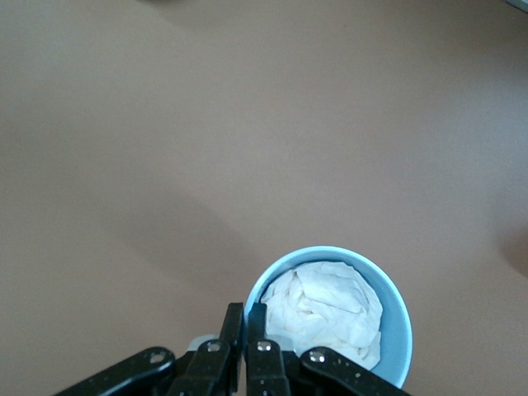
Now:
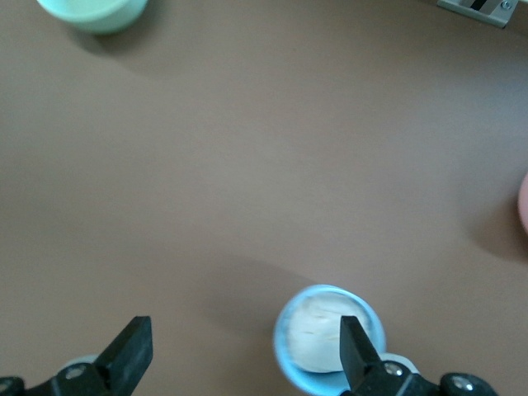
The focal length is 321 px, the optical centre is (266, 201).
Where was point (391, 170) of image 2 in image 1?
[430, 167]
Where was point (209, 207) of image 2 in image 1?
[233, 177]
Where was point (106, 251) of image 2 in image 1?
[118, 206]
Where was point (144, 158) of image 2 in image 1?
[172, 116]
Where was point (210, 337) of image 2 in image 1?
[214, 311]
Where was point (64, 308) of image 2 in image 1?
[67, 258]
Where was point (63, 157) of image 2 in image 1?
[87, 102]
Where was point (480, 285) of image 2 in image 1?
[506, 302]
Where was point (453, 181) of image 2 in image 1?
[494, 189]
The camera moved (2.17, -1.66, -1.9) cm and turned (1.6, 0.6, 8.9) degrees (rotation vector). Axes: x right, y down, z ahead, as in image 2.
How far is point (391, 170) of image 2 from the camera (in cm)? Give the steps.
In image 1: (430, 167)
Lens distortion: small
Corrected for the turn = (430, 167) rotated by (-1.6, -0.6, -8.9) degrees = (419, 152)
Shift in x = 419 − 391 = 28 px
Pixels from centre = 419 − 266 = 153 px
Depth = (focal length × move right − pixels from centre × move ahead) ÷ shift = (321 × 2.17 − 153 × (-1.9)) ÷ 28 = (696.57 − (-290.7)) ÷ 28 = 987.27 ÷ 28 = 35.3 cm
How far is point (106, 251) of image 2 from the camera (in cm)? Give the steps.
In image 1: (118, 206)
Lens distortion: small
Corrected for the turn = (118, 206) rotated by (-1.6, -0.6, -8.9) degrees = (117, 238)
Shift in y = 238 − 251 = -13 px
Pixels from centre = 238 − 201 = 37 px
Depth = (focal length × move down − pixels from centre × move ahead) ÷ shift = (321 × (-1.66) − 37 × (-1.9)) ÷ (-13) = (-532.86 − (-70.3)) ÷ (-13) = -462.56 ÷ (-13) = 35.6 cm
